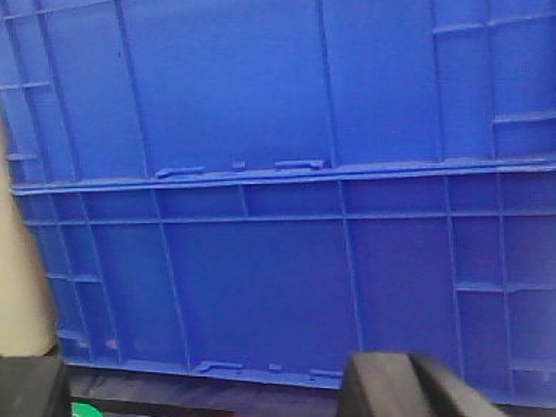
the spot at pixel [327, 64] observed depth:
0.444 meters.
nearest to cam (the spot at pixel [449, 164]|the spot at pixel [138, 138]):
The spot at pixel [449, 164].
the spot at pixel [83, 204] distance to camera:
0.534 meters.
